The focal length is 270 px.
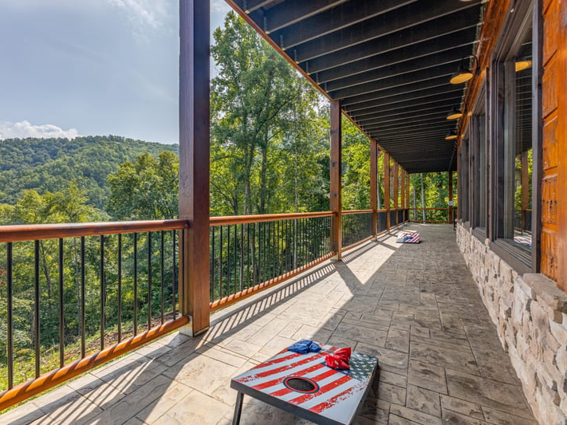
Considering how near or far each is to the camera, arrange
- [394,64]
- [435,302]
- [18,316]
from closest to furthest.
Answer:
[435,302], [394,64], [18,316]

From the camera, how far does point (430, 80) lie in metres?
4.55

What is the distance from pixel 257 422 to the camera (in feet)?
4.53

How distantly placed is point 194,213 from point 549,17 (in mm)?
2467

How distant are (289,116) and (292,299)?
15.1m

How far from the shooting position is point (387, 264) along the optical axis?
16.8 ft

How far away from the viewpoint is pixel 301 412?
1.16m

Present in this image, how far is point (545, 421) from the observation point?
1.29 meters

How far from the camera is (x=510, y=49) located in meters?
2.42

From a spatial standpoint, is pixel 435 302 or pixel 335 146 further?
pixel 335 146

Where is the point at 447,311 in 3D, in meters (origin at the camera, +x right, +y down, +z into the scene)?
(1.69, 1.02, 2.84)

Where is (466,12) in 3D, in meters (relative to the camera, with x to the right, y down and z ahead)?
(2.05, -2.25, 3.10)

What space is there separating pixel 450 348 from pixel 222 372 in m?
1.71

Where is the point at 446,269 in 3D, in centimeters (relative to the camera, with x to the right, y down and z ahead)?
(277, 96, 467)

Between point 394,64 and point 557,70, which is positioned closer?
point 557,70

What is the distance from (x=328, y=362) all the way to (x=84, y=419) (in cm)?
132

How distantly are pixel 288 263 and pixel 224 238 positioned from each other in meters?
8.54

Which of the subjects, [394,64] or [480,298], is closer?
[480,298]

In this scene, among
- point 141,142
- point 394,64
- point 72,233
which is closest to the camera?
point 72,233

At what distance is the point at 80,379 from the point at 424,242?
8.20 m

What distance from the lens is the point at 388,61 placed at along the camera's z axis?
3.96m

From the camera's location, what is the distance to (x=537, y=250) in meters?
1.53

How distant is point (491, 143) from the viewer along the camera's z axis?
8.70ft
